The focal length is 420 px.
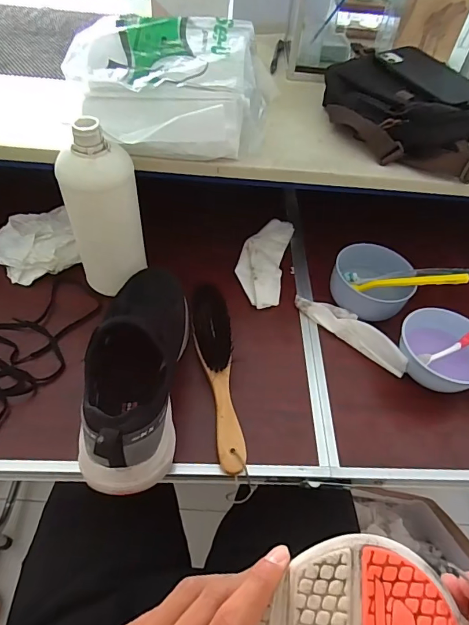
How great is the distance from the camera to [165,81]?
0.465 m

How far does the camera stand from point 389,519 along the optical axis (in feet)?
2.492

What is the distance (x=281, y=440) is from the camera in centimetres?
45.6

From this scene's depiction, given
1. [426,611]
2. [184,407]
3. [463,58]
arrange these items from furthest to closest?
[463,58] > [184,407] > [426,611]

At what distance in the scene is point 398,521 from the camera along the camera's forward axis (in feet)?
2.492

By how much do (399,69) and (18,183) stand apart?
566mm

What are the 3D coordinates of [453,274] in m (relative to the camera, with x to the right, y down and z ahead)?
(0.283, -0.050, 0.540)

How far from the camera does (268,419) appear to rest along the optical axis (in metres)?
0.471

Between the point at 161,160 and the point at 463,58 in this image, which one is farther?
the point at 463,58

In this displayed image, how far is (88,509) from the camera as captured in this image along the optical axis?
483 millimetres

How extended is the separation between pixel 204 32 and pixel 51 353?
453 millimetres

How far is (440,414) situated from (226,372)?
0.838ft

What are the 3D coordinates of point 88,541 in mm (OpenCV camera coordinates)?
(-164, 257, 468)

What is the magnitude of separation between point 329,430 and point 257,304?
0.192 metres

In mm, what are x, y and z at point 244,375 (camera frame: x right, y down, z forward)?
(12, 76, 505)

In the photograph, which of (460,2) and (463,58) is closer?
(460,2)

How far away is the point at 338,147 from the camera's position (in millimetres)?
567

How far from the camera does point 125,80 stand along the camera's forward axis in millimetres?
465

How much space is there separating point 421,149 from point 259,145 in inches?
8.08

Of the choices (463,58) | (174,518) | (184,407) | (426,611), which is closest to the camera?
(426,611)

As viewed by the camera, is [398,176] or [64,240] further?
[64,240]

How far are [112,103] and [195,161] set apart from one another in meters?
0.111

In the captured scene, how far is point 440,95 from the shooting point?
0.544m
